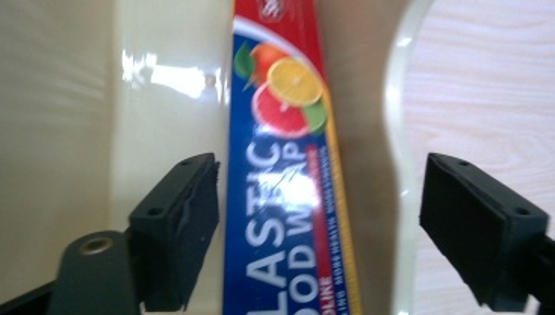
### What depth does the camera see the long plastic food wrap box at (289, 200) at (centimeters)? Roughly is fine. Number only.
13

### What depth does the camera see pixel (96, 197) at (centimeters)? Roughly is fine. Number only.
22

### What depth does the camera see pixel (38, 6) at (centimeters)? Roughly is fine. Number only.
15

